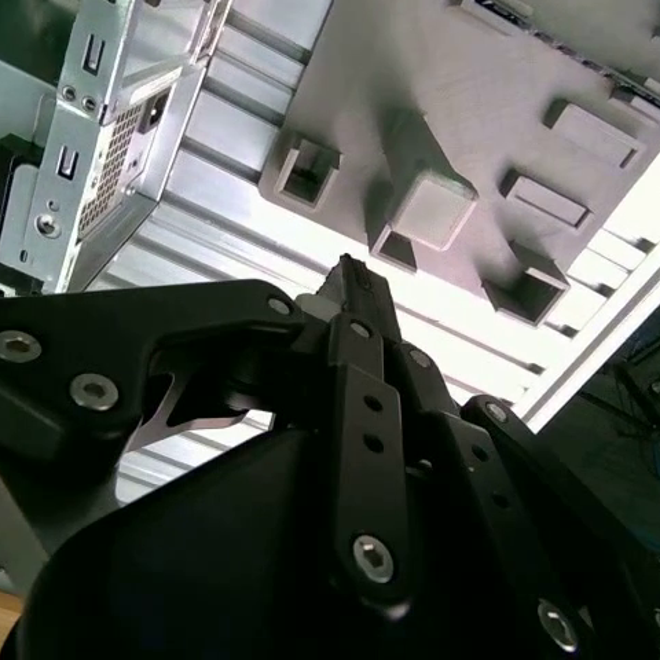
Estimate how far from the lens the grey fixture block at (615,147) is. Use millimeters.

about 322 mm

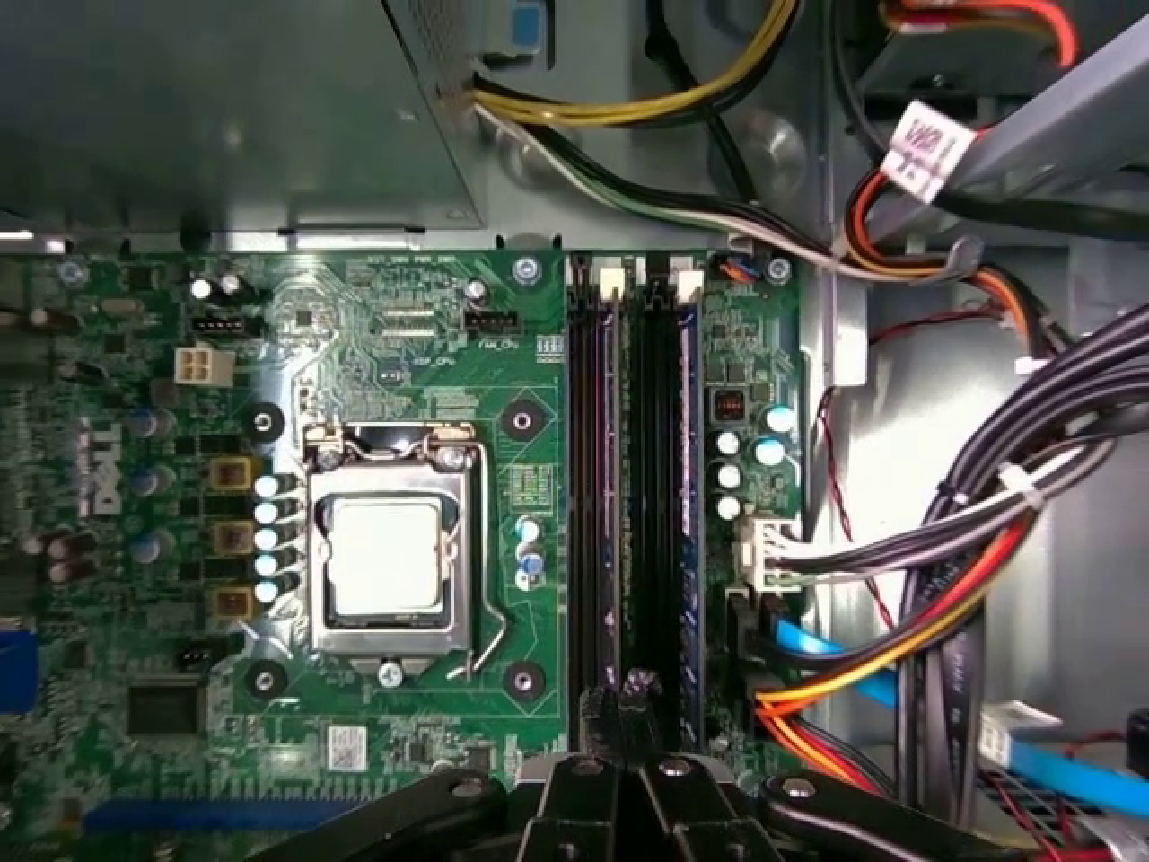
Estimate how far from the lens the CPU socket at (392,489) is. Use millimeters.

about 202 mm

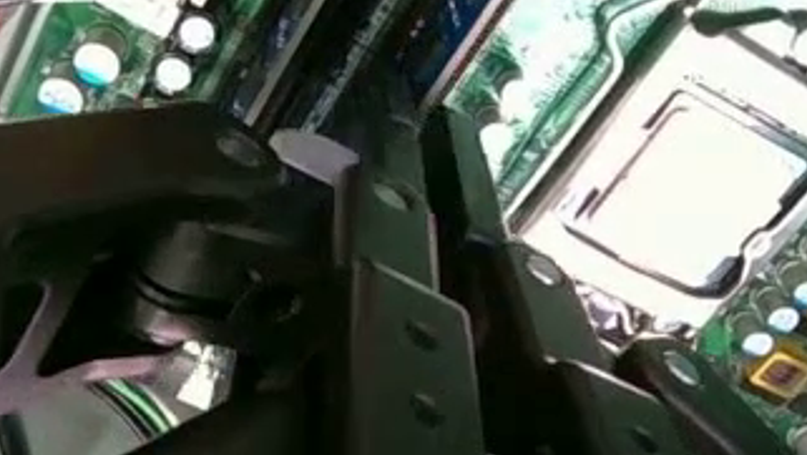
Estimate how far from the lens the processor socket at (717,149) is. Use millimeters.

about 182 mm

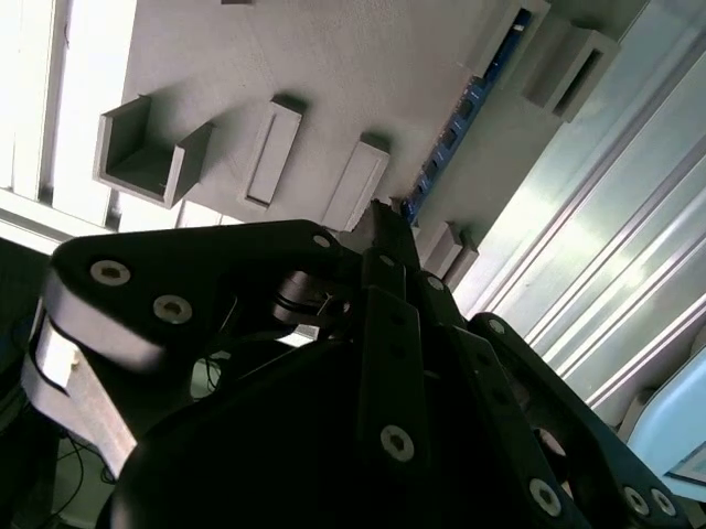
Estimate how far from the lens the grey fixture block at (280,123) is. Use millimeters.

about 210 mm

